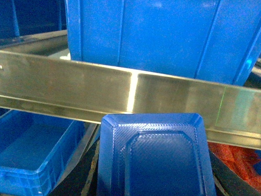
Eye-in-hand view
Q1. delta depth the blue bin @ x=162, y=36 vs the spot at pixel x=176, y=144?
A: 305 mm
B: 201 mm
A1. B

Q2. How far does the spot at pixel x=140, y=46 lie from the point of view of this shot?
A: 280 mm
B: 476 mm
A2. A

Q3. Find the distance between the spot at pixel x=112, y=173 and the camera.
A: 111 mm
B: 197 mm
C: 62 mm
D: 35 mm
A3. C

